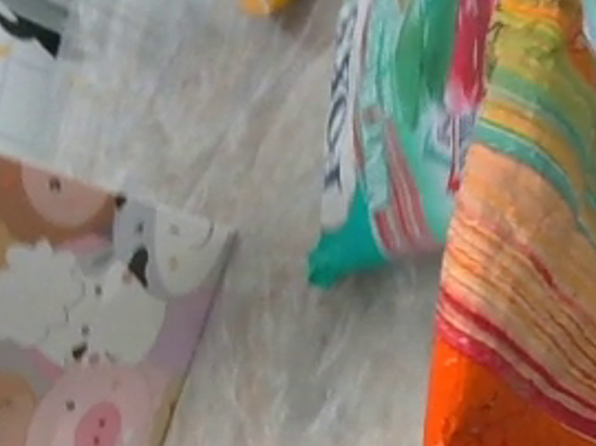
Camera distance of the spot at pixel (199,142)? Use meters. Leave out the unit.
0.519

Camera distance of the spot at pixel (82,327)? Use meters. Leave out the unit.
0.403

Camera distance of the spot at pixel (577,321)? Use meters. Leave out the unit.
0.098

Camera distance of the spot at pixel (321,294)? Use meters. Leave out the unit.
0.359

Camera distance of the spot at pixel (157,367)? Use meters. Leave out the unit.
0.427

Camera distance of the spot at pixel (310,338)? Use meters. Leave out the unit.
0.355

